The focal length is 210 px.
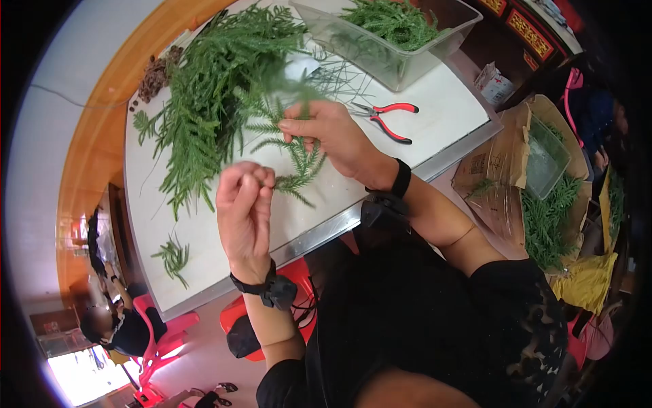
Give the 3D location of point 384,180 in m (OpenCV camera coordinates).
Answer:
(0.071, -0.033, 0.236)

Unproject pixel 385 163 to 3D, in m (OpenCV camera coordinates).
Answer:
(0.071, -0.052, 0.225)

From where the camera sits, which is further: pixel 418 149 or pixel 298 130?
pixel 418 149

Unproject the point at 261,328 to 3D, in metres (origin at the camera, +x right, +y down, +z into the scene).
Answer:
(-0.103, 0.200, 0.296)

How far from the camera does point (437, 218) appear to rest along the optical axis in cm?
26.3

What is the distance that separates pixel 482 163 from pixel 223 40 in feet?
3.463

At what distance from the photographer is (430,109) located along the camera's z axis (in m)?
0.329

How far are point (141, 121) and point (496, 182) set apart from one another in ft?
4.779

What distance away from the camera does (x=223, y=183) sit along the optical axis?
20.4cm

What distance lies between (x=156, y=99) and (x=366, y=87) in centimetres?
79.2

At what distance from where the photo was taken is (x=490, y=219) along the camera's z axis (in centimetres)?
70.5

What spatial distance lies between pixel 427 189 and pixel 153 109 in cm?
95.7

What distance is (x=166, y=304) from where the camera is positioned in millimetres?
418

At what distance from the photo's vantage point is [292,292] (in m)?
0.225

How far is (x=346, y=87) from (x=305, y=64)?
103 millimetres

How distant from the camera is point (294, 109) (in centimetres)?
22.6

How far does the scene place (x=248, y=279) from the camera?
24.2 centimetres

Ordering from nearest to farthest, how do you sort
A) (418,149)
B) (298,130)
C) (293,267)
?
1. (298,130)
2. (418,149)
3. (293,267)

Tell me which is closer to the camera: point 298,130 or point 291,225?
point 298,130

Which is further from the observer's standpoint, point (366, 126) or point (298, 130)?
point (366, 126)

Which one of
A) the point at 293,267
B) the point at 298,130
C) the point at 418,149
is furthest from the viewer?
the point at 293,267

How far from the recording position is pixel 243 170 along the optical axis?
0.183m

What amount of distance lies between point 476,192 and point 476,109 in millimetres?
633
